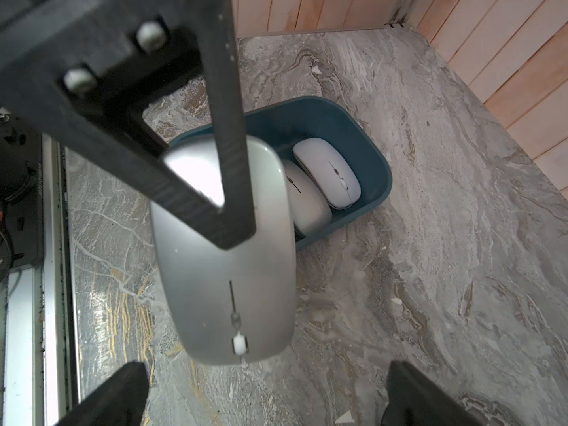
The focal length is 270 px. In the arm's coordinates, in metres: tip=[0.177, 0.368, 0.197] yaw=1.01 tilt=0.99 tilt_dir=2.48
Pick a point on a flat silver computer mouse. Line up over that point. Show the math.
Flat silver computer mouse: at (225, 257)
Spot straight below the gripper: (243, 381)
Gap right in the image ≈ -0.020 m
Gap up in the image ≈ 0.038 m
Image right, in the arm's axes = (cos(yaw), sin(yaw)) = (cos(1.01), sin(1.01)) = (0.532, 0.847)
Image up, in the arm's axes = (-sin(yaw), cos(yaw)) = (-0.847, 0.532)
Move = gap right × image right + gap up × image up = -0.020 × (0.532, 0.847) + 0.038 × (-0.847, 0.532) = (-0.043, 0.003) m
Target = tip + move = (0.177, 0.368) + (-0.043, 0.003) = (0.134, 0.371) m
Length of the move = √((-0.043)² + 0.003²) = 0.043 m
Lined up before moving (within 0.02 m)? 0.043 ≥ 0.02, so no
